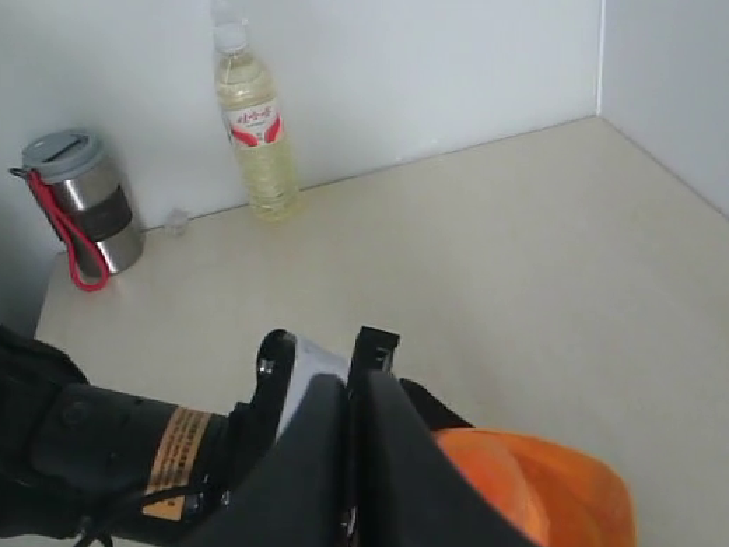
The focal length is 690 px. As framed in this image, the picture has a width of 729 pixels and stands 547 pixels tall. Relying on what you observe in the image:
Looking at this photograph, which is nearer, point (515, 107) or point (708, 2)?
point (708, 2)

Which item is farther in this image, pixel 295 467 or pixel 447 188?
pixel 447 188

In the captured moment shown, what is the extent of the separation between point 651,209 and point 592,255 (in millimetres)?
112

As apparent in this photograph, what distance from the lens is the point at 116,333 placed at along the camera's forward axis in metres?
0.691

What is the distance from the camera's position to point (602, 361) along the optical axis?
58.3 cm

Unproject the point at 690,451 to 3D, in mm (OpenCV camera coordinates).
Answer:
(233, 126, 506)

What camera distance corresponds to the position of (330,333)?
2.127ft

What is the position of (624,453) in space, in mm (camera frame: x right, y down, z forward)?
(187, 130, 510)

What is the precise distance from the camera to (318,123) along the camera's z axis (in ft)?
2.658

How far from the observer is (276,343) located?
0.884ft

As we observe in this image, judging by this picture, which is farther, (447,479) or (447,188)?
(447,188)

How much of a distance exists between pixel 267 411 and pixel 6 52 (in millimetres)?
592

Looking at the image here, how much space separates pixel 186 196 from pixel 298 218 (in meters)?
0.138

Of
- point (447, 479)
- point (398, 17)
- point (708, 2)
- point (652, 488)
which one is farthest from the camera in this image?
point (398, 17)

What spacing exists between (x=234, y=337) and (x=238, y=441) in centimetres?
40.4

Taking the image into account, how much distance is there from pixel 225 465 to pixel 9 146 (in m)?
0.590

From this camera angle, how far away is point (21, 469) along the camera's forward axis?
11.04 inches

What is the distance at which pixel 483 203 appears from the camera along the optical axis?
2.630ft

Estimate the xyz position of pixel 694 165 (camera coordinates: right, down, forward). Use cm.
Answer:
(34.7, -11.4, 73.1)

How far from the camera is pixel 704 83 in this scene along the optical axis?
2.219ft

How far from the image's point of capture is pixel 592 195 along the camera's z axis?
0.793 m

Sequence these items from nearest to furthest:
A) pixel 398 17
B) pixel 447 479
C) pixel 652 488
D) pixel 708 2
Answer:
pixel 447 479 < pixel 652 488 < pixel 708 2 < pixel 398 17

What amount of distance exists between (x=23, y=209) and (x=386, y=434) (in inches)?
31.18
